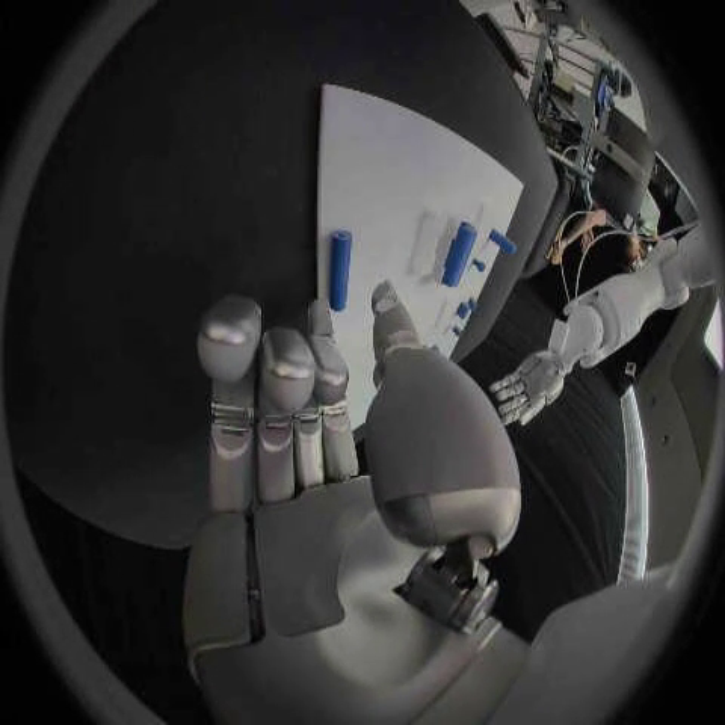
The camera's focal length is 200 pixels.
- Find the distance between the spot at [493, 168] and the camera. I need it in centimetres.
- 18.8 cm
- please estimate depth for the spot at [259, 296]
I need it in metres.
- 0.136 m
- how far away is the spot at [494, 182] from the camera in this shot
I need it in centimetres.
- 20.5 cm
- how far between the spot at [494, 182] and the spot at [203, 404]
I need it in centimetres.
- 40.5 cm
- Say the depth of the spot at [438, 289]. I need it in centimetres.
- 27.5 cm
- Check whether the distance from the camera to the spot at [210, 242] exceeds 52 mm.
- yes
